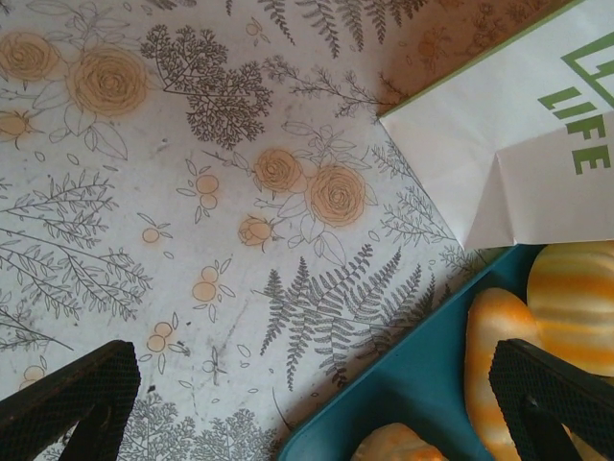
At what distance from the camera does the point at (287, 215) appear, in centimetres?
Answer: 22.8 centimetres.
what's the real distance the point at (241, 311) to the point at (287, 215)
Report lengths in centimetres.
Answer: 6.3 centimetres.
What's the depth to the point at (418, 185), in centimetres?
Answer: 25.5 centimetres.
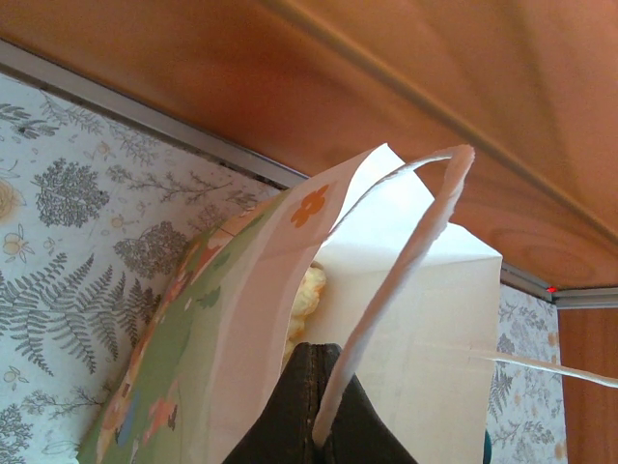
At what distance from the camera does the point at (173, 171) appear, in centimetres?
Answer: 39.1 centimetres.
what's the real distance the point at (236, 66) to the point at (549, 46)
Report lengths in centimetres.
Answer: 25.8 centimetres.
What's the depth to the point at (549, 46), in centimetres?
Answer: 28.6 centimetres.
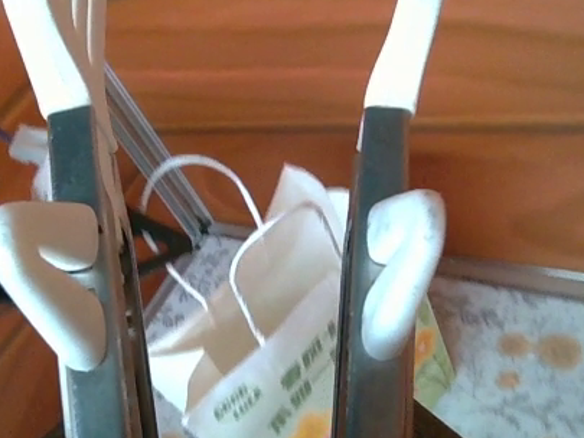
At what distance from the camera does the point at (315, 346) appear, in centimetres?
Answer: 38.8 centimetres.
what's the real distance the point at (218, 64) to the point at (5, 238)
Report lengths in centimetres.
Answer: 60.4 centimetres.
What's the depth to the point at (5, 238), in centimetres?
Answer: 6.4 centimetres.
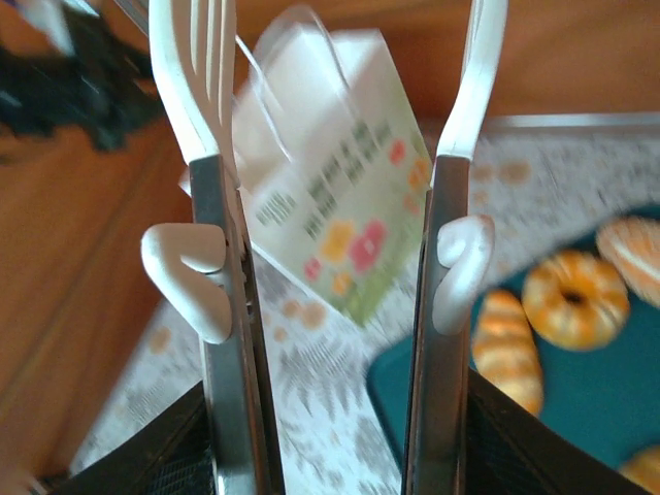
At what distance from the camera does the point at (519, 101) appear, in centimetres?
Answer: 55.0 centimetres.
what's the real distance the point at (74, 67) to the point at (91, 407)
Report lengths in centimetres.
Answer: 61.0 centimetres.
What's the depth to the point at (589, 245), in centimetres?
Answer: 44.0 centimetres.
